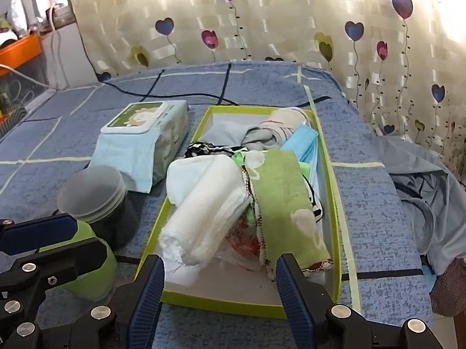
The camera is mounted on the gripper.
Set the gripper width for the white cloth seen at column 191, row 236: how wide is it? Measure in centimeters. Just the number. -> 4.0
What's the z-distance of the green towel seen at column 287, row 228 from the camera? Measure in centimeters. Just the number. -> 19.0
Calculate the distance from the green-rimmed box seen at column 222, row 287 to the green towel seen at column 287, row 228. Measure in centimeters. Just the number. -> 7.3
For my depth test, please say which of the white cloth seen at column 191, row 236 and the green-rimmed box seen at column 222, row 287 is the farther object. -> green-rimmed box
